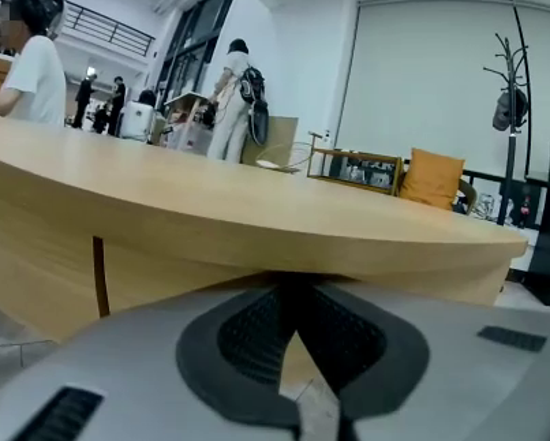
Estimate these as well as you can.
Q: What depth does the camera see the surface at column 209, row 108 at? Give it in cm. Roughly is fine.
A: It's roughly 198 cm from the lens.
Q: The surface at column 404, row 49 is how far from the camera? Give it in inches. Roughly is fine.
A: Looks like 52 in.
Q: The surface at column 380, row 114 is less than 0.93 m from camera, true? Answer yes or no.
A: no
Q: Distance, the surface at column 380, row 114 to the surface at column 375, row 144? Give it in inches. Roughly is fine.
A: approx 12 in
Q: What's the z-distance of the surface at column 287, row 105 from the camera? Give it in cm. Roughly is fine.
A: The camera is 197 cm from the surface at column 287, row 105.
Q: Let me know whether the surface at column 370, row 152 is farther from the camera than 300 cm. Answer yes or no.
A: no
